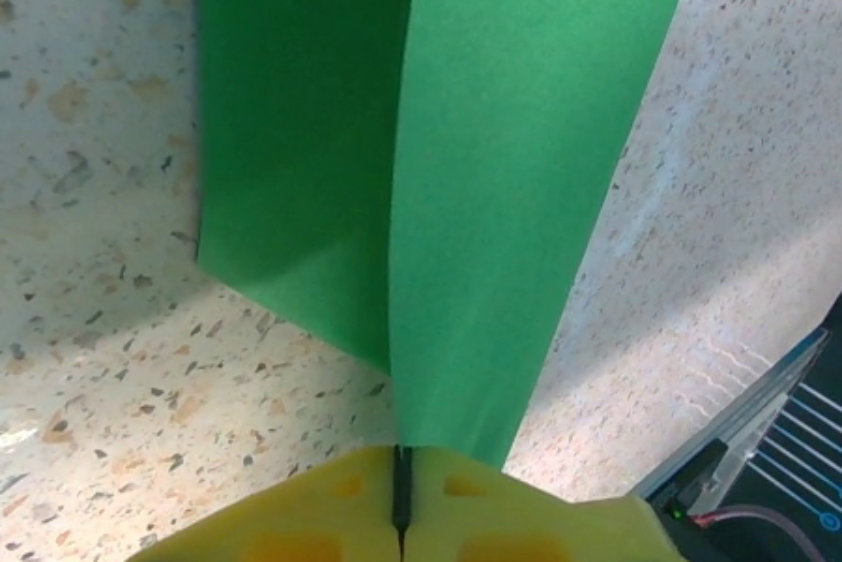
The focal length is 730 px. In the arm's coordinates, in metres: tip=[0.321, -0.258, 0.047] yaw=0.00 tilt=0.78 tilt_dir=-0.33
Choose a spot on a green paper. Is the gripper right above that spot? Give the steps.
Green paper: pixel (369, 107)
Where the gripper would land: (245, 329)
Gap right in the image ~ 0.012 m
Gap up in the image ~ 0.042 m
Image right, in the arm's axes = (cos(yaw), sin(yaw)) = (cos(0.00), sin(0.00)) = (1.000, 0.000)
Image up, in the arm's axes = (-sin(yaw), cos(yaw)) = (0.000, 1.000)
Move = gap right * image right + gap up * image up = 0.012 * (1.000, 0.000) + 0.042 * (0.000, 1.000) = (0.012, 0.042) m
Target = tip + move = (0.321, -0.258) + (0.012, 0.042) = (0.333, -0.216) m
Length of the move = sqrt(0.012**2 + 0.042**2) = 0.044 m
Lined up (within 0.02 m)? 0.044 >= 0.02, so no
